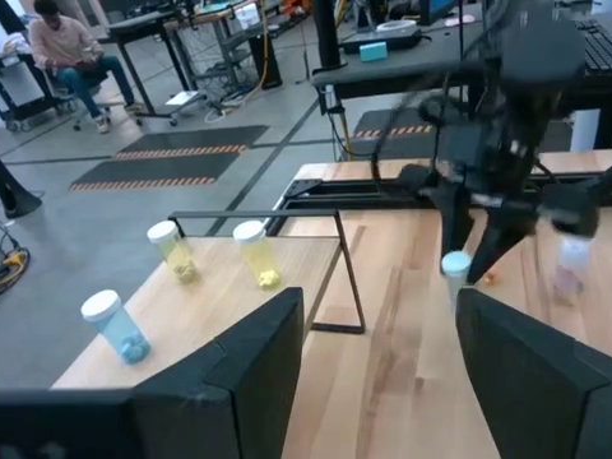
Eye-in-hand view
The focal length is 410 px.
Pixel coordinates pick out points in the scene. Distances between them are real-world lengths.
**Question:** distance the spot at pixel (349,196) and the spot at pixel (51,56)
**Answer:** 427.9 centimetres

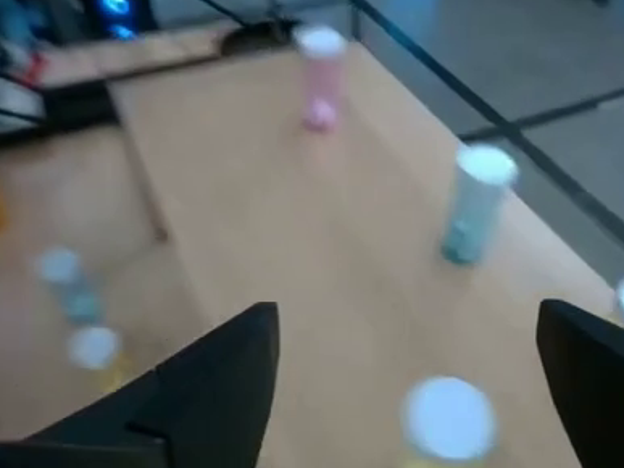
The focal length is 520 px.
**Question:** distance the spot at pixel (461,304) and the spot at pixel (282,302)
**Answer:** 8.9 centimetres

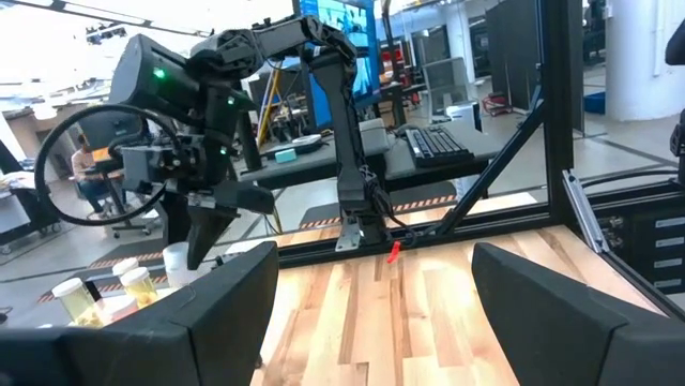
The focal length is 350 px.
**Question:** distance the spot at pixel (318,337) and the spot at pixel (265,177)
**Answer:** 60.2 centimetres

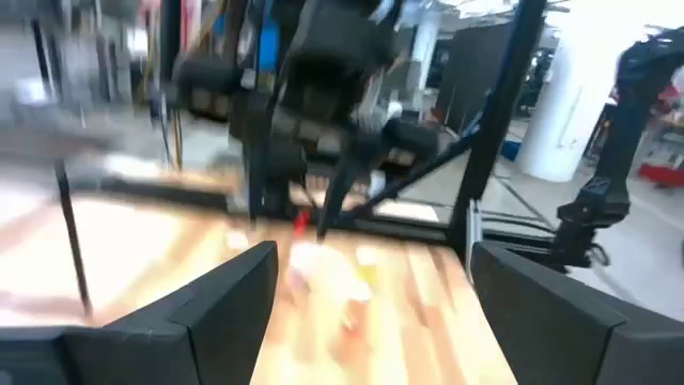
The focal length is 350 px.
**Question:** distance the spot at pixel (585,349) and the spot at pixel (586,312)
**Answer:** 0.7 centimetres

